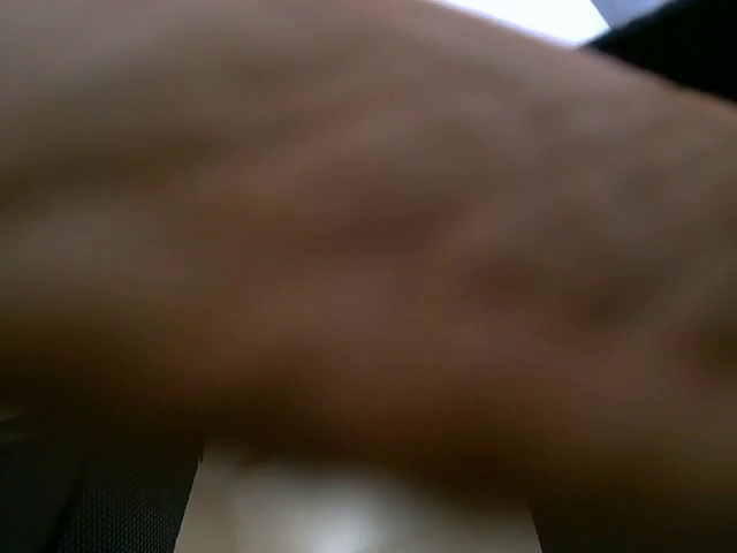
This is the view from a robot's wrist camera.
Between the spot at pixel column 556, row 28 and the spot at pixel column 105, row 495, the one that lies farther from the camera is the spot at pixel column 556, row 28.
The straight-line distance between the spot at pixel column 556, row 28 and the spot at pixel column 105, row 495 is 35.4 cm.
